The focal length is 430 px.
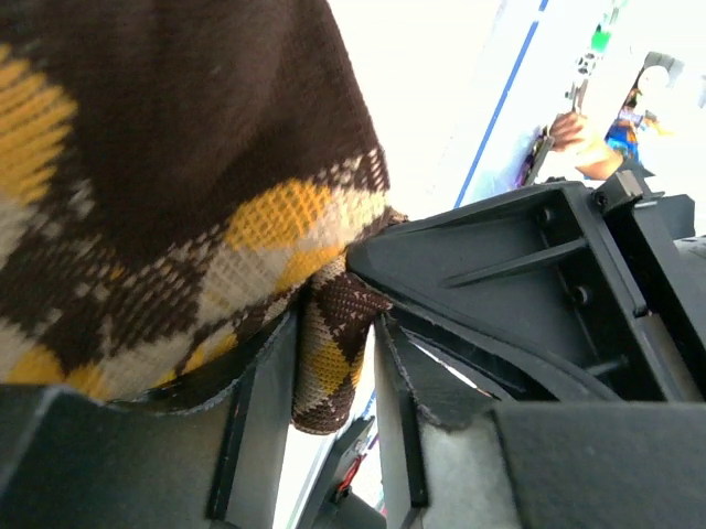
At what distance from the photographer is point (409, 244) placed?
145 millimetres

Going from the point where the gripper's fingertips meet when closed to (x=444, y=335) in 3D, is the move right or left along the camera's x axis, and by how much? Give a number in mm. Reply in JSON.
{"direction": "right", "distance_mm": 40}

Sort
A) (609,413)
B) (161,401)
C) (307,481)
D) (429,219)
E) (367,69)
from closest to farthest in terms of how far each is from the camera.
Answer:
(609,413), (161,401), (367,69), (429,219), (307,481)

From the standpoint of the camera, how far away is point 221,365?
3.66 inches

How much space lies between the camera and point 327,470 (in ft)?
1.102

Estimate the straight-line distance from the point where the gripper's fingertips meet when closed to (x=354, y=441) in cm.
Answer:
22.5

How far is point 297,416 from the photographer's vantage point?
0.452 feet

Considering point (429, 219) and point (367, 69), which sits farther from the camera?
point (429, 219)

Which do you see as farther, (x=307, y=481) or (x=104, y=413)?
(x=307, y=481)

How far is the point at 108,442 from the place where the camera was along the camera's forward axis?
0.143 ft

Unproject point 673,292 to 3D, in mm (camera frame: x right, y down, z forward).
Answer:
(98, 8, 130)

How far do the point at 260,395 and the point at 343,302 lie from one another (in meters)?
0.045

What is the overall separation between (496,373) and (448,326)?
1.39 inches

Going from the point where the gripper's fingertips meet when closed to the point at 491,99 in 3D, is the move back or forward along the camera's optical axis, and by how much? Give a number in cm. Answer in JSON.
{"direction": "forward", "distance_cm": 12.8}

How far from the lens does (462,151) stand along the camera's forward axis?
10.76 inches

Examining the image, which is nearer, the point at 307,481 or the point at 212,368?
the point at 212,368

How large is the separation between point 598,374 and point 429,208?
0.155 m

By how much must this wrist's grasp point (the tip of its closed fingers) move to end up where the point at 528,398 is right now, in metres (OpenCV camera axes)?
(0.070, 0.030, 0.006)

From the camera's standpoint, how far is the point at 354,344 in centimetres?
13.5

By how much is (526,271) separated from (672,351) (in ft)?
0.157

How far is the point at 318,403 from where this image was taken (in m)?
0.135

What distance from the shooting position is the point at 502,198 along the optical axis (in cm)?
14.8

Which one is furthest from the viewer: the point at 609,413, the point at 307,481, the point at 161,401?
the point at 307,481

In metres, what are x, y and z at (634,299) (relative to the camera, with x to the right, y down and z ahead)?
(0.087, 0.010, 0.131)

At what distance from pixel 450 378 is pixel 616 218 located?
9.8 centimetres

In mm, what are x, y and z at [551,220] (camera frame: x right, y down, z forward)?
(70, -16, 150)
